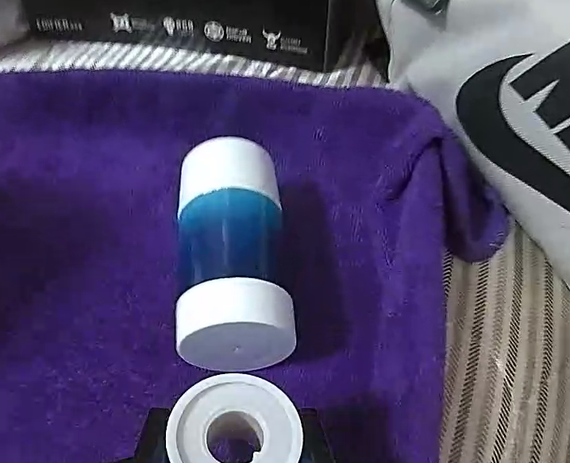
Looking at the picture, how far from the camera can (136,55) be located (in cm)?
28.2

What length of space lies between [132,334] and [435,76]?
16.4 cm

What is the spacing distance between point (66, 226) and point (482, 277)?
0.172 metres

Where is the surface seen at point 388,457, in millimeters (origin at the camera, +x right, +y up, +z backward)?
(28, -58, -116)

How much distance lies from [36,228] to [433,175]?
0.160m

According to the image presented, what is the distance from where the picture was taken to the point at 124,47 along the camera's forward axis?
0.289 metres

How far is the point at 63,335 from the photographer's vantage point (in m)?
0.159

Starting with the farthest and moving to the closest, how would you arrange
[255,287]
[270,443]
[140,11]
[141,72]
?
[140,11]
[141,72]
[255,287]
[270,443]

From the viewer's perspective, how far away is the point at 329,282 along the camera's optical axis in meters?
0.176

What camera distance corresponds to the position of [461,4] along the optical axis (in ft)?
0.591

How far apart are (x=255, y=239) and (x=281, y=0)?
6.18 inches

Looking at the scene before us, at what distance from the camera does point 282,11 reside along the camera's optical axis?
0.246m

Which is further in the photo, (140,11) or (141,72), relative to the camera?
(140,11)

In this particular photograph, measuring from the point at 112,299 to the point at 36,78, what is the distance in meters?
0.124

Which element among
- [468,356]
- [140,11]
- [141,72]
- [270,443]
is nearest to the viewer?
[270,443]

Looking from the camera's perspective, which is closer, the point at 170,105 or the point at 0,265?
the point at 0,265

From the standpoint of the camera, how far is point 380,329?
0.515ft

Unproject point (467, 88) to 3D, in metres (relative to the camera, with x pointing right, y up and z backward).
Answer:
(0.075, 0.060, -0.185)

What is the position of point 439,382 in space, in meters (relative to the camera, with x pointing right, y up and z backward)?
(0.042, -0.039, -0.123)

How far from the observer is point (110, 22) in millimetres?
278

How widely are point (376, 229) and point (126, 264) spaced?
0.096 m

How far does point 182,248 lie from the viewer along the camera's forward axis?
15.4 cm

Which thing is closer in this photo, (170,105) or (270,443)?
(270,443)
